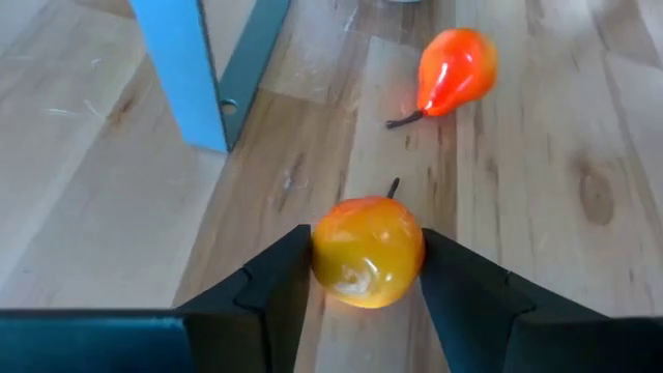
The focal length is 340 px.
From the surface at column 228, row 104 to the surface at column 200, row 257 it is 5.9 cm.
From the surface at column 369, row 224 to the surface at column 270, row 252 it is 2.6 cm.
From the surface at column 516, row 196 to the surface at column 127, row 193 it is 14.5 cm.
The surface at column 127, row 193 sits 10.8 cm from the camera.
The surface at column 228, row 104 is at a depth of 12.9 cm.
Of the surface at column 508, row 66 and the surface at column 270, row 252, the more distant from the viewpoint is the surface at column 508, row 66.
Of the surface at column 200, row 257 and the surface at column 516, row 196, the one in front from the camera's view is the surface at column 200, row 257.
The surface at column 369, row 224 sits 8.8 cm from the camera.
